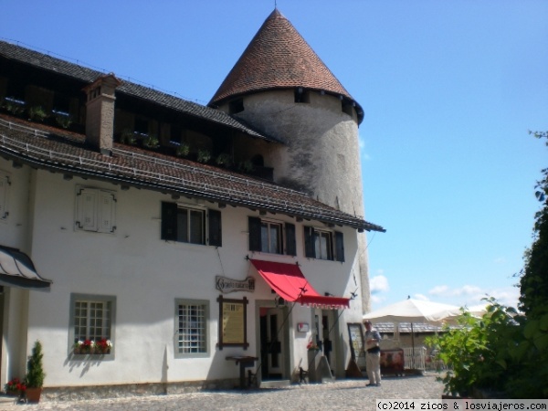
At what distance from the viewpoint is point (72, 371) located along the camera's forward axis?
13.9 m

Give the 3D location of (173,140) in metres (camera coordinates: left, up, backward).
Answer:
(3.72, 2.43, -24.03)

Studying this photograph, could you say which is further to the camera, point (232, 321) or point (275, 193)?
point (275, 193)

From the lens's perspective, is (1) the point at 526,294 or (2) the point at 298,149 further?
(2) the point at 298,149

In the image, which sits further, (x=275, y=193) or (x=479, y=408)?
(x=275, y=193)

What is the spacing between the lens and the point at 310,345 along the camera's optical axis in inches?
784

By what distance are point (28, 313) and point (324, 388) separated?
7877 mm

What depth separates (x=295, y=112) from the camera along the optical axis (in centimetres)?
2631

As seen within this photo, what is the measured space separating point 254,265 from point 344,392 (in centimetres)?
472

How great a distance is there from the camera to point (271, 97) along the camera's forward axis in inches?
1057

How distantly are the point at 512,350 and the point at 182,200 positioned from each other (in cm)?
1380

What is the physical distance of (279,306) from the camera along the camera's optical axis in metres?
19.2

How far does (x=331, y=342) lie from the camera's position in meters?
21.3

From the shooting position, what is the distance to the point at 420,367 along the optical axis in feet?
80.3

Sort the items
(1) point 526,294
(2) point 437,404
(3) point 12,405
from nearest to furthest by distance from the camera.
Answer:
(1) point 526,294
(2) point 437,404
(3) point 12,405

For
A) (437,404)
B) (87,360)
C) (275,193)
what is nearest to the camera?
(437,404)

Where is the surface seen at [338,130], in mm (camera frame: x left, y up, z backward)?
(-2657, 3109, -26656)

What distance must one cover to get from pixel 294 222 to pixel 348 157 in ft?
24.0

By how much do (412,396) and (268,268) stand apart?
6.52 meters

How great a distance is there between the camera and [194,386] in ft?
53.2

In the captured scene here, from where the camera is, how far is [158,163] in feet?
63.5

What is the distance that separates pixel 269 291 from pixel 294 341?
69.5 inches

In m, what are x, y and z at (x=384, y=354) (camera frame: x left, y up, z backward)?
(-3.69, -5.01, -21.69)
